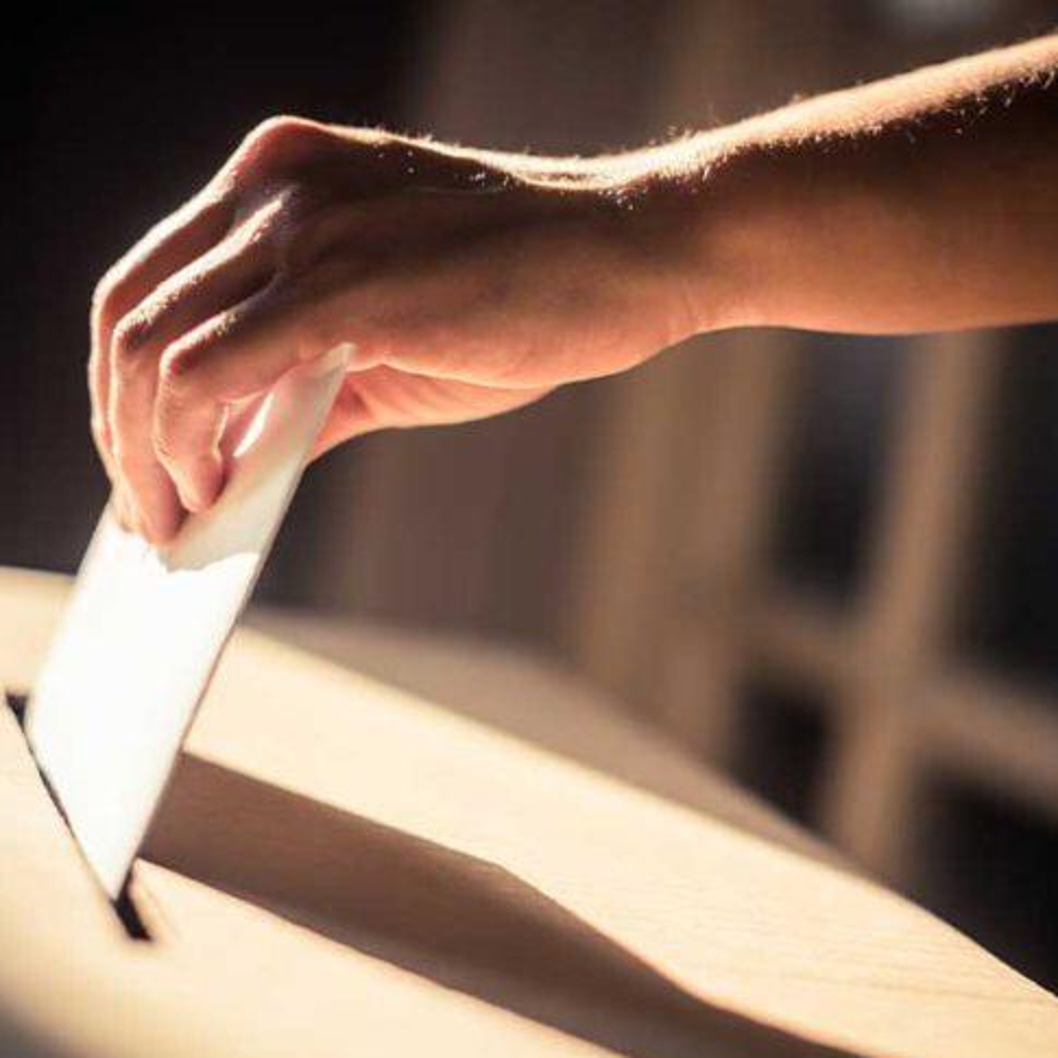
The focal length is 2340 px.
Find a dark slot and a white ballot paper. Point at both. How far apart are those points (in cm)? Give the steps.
Dark slot: at (123, 897), depth ≈ 65.1 cm
White ballot paper: at (160, 631), depth ≈ 72.5 cm
Offset across the image ≈ 7.1 cm
Depth offset = 72.5 − 65.1 = 7.4 cm
Straight-line distance = √(offset across the image² + depth offset²) = √(7.1² + 7.4²) = 10.3 cm
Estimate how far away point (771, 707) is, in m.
2.32
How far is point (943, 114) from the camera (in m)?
0.77
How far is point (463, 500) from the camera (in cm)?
246.4
